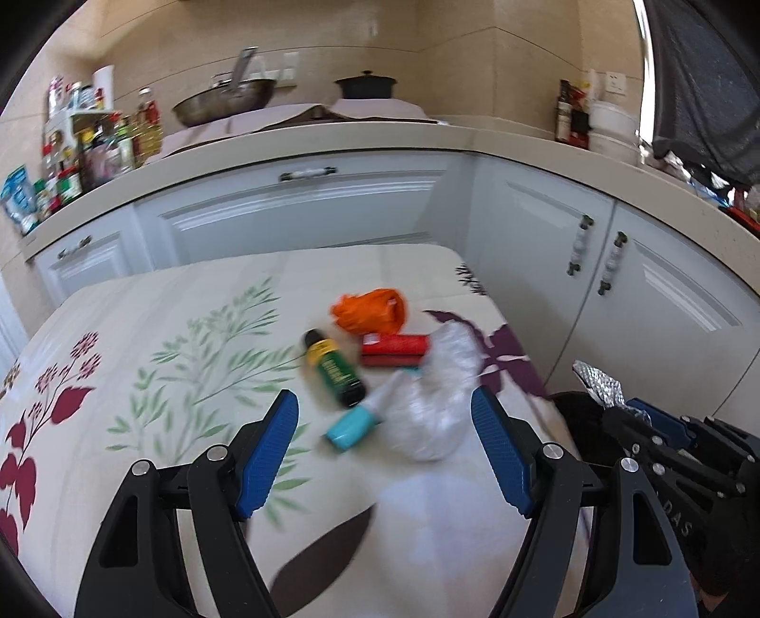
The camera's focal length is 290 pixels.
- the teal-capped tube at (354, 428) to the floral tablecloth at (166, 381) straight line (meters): 0.175
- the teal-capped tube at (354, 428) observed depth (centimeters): 16.3
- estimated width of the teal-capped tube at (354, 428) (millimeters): 18
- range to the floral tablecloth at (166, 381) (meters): 0.197
